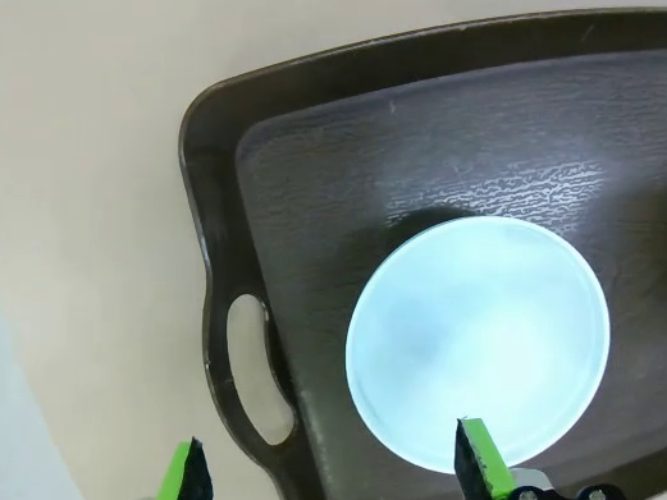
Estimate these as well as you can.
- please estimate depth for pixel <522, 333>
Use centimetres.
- The camera is separated from pixel <522, 333> by 21.9cm.
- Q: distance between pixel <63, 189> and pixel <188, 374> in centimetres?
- Between pixel <63, 189> and pixel <188, 374>, the distance is 12.6cm.
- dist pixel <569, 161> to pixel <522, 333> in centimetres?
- The direct distance between pixel <569, 161> and pixel <522, 333> works out to 9.2cm.
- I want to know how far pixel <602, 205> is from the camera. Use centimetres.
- Pixel <602, 205> sits 22.5cm from the camera.
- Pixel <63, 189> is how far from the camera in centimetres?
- The z-distance from the camera to pixel <63, 189> is 22.6cm.
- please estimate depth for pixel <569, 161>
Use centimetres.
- The camera sees pixel <569, 161> at a depth of 21.9cm.
